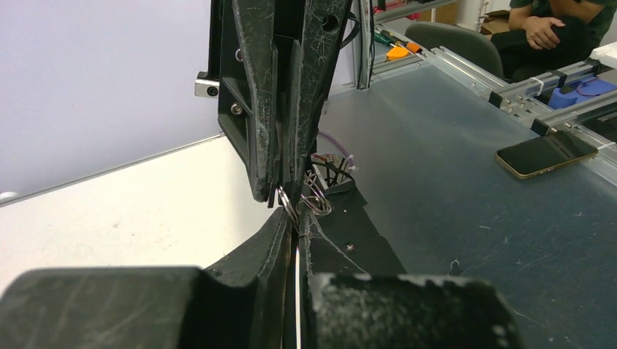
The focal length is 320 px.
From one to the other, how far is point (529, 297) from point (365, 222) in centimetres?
23.8

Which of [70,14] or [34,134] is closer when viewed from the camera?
[70,14]

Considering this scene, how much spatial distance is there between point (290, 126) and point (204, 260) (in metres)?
0.447

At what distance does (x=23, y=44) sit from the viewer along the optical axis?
1.942ft

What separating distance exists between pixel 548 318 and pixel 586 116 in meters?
0.449

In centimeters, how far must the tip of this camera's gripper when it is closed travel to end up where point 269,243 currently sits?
5.2

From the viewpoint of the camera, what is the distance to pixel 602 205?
1.559 feet

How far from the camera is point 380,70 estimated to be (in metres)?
0.877

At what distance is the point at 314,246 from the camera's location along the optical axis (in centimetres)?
9.5

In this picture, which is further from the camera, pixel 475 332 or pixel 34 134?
pixel 34 134

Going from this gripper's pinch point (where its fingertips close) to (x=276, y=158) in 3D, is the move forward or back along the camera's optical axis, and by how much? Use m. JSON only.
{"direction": "back", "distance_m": 0.022}

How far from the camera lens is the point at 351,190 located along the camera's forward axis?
0.572 m

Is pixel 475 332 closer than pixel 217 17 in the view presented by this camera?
Yes

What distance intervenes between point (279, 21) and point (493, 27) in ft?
7.232

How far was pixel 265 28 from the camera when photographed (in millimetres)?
132

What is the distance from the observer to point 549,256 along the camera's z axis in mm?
432

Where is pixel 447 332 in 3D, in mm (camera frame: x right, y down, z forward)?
(13, 15, 30)

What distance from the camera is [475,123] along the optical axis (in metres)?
0.654

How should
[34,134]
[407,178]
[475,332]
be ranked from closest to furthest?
[475,332] < [407,178] < [34,134]

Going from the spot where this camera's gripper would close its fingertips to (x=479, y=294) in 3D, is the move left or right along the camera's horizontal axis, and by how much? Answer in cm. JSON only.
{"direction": "right", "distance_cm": 2.3}

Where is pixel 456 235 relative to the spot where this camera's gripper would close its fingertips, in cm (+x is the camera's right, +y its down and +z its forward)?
(23.4, 7.0, 32.9)

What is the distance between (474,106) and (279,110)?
0.690m

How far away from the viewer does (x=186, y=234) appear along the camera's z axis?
1.853 ft

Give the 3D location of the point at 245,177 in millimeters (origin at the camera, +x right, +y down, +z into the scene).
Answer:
(-126, -3, 651)

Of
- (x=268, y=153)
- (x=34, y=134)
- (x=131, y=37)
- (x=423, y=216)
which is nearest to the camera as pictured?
(x=268, y=153)

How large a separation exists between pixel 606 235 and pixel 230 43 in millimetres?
562

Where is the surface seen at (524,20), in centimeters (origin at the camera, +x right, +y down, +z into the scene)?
(103.6, -74.9, 147.6)
